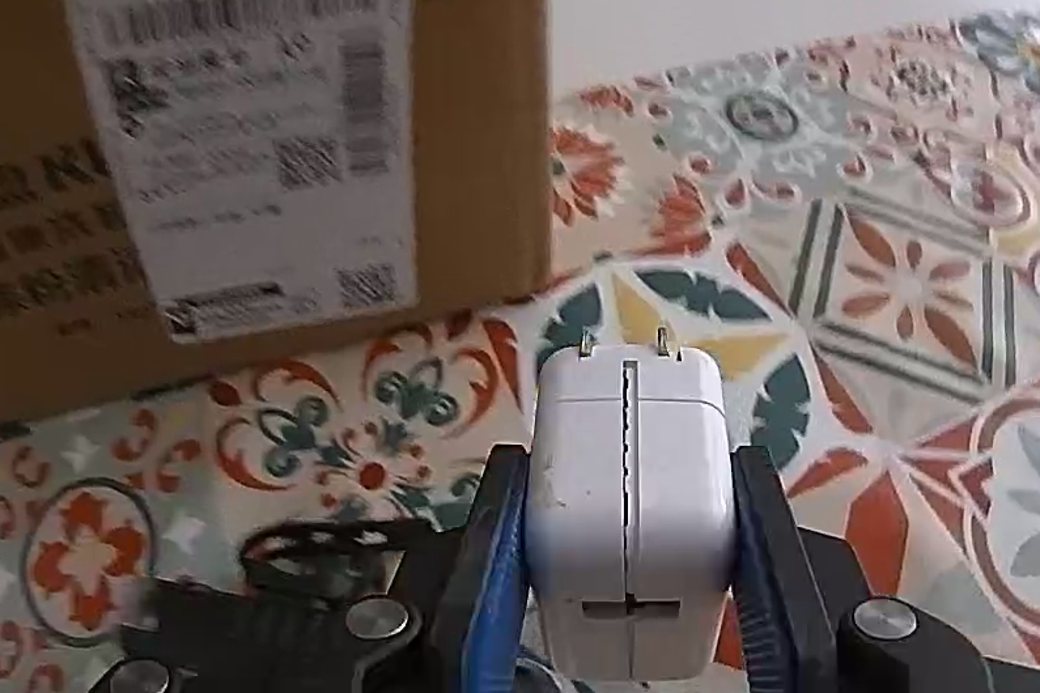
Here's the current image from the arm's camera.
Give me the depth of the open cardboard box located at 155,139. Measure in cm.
The open cardboard box located at 155,139 sits about 15.8 centimeters away.
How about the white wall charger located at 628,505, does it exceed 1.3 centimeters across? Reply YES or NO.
YES
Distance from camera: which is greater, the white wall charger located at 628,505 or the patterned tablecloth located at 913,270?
The patterned tablecloth is more distant.
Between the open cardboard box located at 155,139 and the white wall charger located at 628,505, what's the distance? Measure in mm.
roughly 133 millimeters
